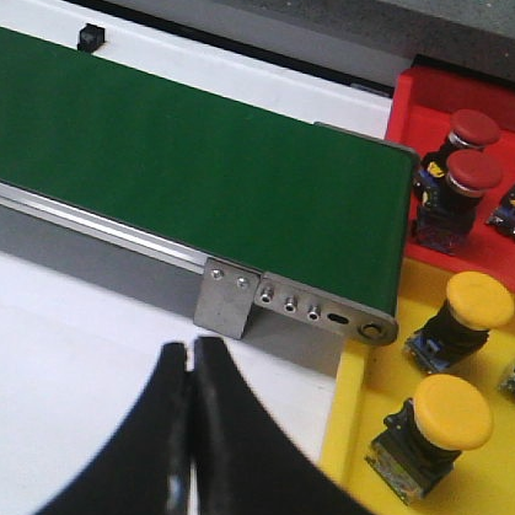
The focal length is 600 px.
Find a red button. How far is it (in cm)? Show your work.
Location: (477, 128)
Endpoints: (453, 115), (497, 140)
Span in pixels = sqrt((497 - 453)^2 + (140 - 115)^2) = 51 px
True span: about 3.5 cm
Distance = focal length * true span / span in pixels = 600 * 3.5 / 51 = 41.2 cm
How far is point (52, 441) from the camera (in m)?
0.340
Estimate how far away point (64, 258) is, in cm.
42.5
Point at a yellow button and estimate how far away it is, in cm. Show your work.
Location: (452, 411)
Endpoints: (414, 412), (491, 412)
Span in pixels = 491 - 414 = 77 px
True span: about 3.6 cm
Distance = focal length * true span / span in pixels = 600 * 3.6 / 77 = 28.1 cm
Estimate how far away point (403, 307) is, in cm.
42.8
